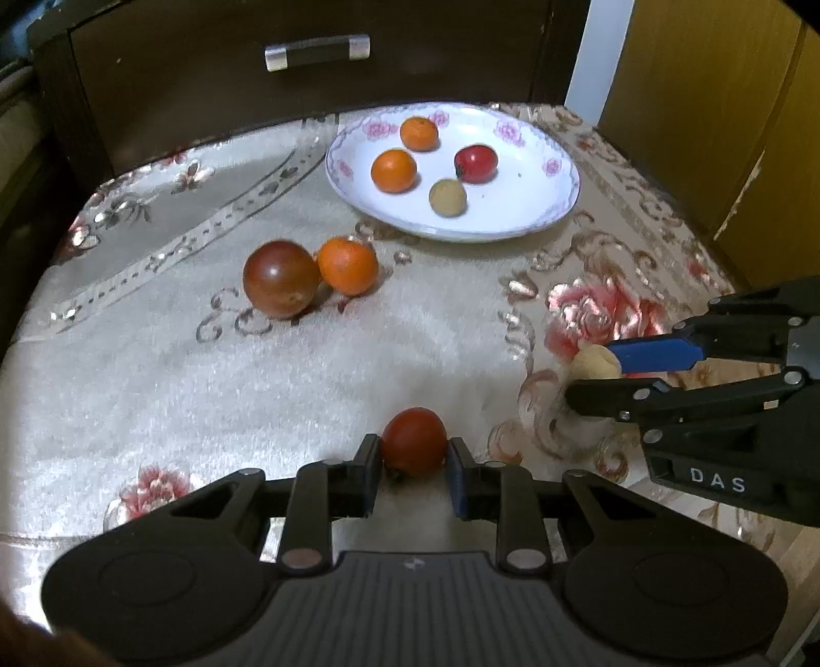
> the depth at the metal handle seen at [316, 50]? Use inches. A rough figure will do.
9 inches or so.
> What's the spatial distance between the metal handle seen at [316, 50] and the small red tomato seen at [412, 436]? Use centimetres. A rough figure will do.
Estimated: 31 centimetres.
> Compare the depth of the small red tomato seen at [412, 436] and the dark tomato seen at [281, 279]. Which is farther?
The dark tomato lies farther out.
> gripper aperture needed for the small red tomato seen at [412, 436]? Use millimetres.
It measures about 26 millimetres.
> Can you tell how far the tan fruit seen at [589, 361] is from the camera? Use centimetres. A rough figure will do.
Its depth is about 17 centimetres.
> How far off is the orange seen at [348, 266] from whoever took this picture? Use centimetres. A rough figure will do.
About 19 centimetres from the camera.
